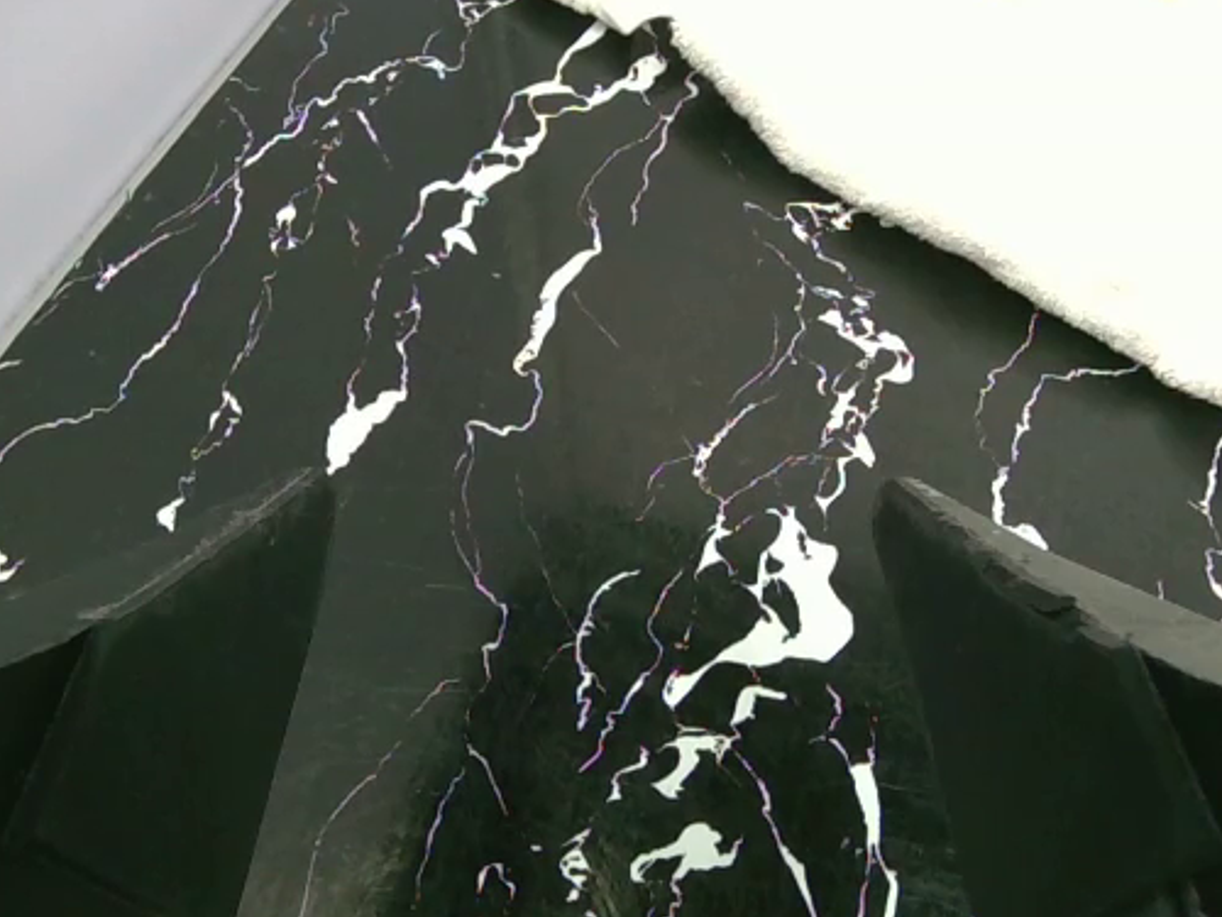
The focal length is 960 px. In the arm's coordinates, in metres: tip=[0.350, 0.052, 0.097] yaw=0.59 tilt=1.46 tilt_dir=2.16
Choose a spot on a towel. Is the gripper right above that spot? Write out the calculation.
Towel: pixel (1020, 18)
Where the gripper would land: (614, 682)
Error right in the picture ~ 0.130 m
Error up in the picture ~ 0.203 m
Picture right, in the arm's axes = (cos(yaw), sin(yaw)) = (cos(0.59), sin(0.59)) = (0.831, 0.556)
Picture up, in the arm's axes = (-sin(yaw), cos(yaw)) = (-0.556, 0.831)
Move = error right * picture right + error up * picture up = 0.130 * (0.831, 0.556) + 0.203 * (-0.556, 0.831) = (-0.005, 0.241) m
Goal = tip + move = (0.350, 0.052) + (-0.005, 0.241) = (0.345, 0.293) m
Length of the move = sqrt((-0.005)**2 + 0.241**2) = 0.241 m
Lined up (within 0.02 m)? 0.241 >= 0.02, so no
